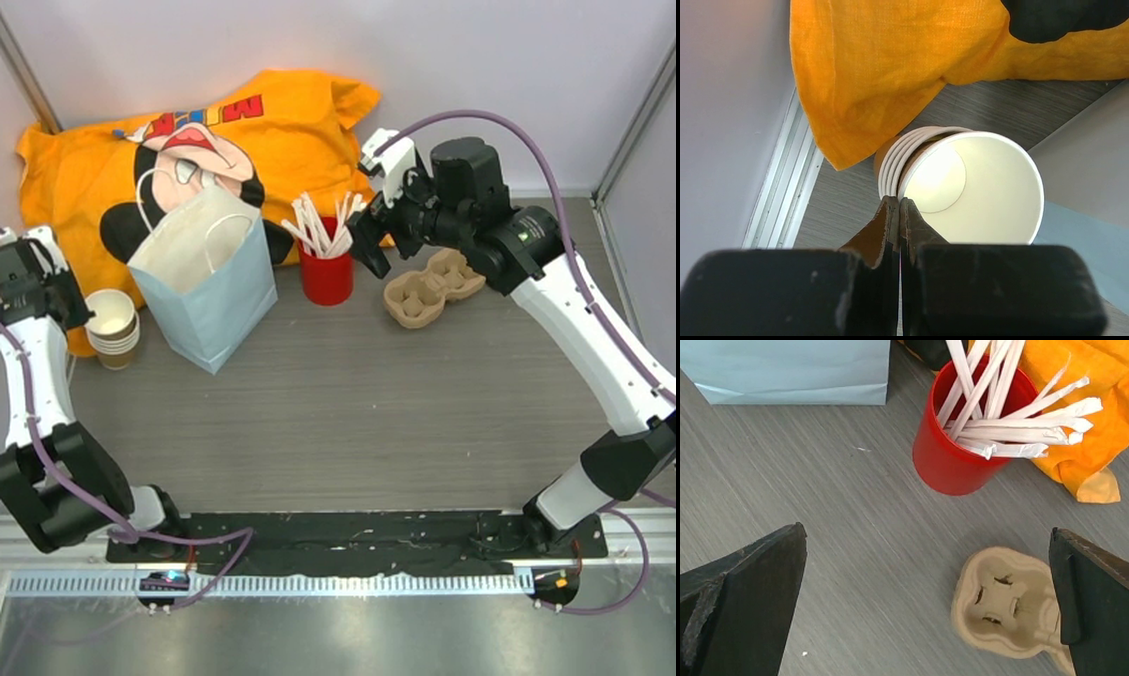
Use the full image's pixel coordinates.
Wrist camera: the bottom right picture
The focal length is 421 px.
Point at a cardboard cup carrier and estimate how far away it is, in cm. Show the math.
Pixel: (1002, 605)
Edges: (1007, 657), (1037, 559)
Size in the image = sqrt((1037 - 1007)^2 + (657 - 559)^2) = 102 px
True size ≈ 10.4 cm
Distance = focal length * true size / size in the image = 421 * 10.4 / 102 = 42.9 cm
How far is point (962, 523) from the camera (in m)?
0.510
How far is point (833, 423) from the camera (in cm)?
51.6
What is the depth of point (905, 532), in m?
0.497
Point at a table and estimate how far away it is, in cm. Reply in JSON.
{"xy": [926, 534], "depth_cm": 50.1}
